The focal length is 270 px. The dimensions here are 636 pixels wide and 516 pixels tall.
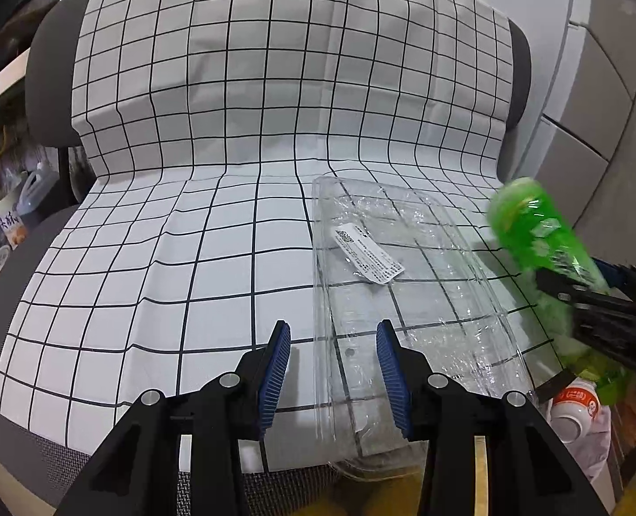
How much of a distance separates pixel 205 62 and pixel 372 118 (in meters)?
0.235

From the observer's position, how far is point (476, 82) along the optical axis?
0.314 meters

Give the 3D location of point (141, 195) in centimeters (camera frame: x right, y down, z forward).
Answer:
(-22.1, -7.8, 28.1)

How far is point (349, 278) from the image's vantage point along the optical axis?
0.612 ft

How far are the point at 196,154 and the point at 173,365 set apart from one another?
11.09 inches

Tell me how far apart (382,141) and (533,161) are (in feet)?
1.294

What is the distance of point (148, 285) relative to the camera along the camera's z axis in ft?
0.585

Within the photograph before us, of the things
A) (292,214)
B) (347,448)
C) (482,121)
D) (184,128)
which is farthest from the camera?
(482,121)

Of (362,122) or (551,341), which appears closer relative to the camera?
(551,341)

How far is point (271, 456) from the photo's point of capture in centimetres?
10.4

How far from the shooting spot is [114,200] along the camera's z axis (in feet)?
0.893

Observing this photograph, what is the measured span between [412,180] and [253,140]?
0.714 feet

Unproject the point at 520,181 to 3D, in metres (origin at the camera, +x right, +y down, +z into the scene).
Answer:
(0.172, -0.066, 0.178)

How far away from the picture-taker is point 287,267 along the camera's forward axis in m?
0.191

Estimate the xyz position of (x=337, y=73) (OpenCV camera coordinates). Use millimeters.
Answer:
(21, -236, 289)

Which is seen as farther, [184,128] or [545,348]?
[184,128]

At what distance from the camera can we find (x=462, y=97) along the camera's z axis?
1.078ft

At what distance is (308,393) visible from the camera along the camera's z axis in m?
0.129

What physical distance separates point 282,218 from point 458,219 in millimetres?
194

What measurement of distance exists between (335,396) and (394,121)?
363mm

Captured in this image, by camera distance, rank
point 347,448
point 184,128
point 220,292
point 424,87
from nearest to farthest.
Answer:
point 347,448
point 220,292
point 184,128
point 424,87

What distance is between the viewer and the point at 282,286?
0.589 feet
